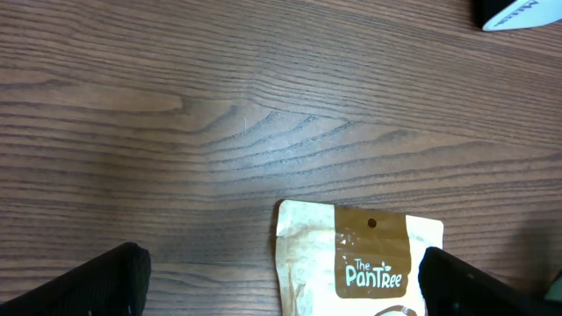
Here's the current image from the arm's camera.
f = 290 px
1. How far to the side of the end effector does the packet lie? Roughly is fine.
right by 0.05 m
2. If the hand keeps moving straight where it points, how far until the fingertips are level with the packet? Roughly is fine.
about 0.09 m
